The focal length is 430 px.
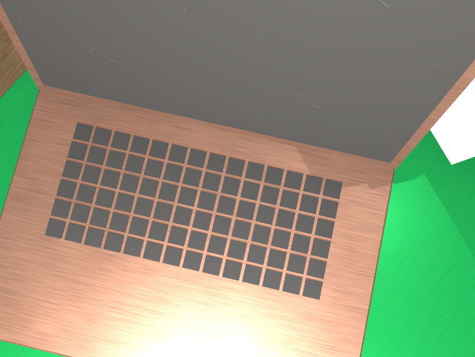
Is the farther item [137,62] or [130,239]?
[130,239]

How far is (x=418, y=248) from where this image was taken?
0.417 metres

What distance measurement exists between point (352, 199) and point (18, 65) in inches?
46.92

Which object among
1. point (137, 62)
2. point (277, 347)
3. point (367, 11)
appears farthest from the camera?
point (277, 347)

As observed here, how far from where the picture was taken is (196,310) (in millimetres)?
398

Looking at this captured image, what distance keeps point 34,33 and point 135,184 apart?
153 mm

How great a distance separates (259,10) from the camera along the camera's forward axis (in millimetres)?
283

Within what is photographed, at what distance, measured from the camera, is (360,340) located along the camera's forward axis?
39.4 centimetres

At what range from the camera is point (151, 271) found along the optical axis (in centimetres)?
40.3

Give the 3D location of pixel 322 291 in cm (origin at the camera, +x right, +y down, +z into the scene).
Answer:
(7.8, 10.4, 40.0)

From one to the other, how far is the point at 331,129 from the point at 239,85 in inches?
3.59

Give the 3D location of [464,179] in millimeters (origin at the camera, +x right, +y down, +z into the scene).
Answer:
(223, 1, 427)

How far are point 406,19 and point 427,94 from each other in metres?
0.073

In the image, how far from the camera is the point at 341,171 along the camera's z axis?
1.364ft

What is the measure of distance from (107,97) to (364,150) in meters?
0.246

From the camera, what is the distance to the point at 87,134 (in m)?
0.420

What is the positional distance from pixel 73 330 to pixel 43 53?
0.248 metres

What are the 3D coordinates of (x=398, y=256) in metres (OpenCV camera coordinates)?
(0.155, 0.075, 0.416)

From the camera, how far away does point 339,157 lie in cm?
41.8

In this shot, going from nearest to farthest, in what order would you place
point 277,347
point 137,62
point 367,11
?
point 367,11 < point 137,62 < point 277,347

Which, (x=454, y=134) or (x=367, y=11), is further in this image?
(x=454, y=134)

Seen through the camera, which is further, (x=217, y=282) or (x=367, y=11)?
(x=217, y=282)

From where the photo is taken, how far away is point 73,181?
1.362 feet
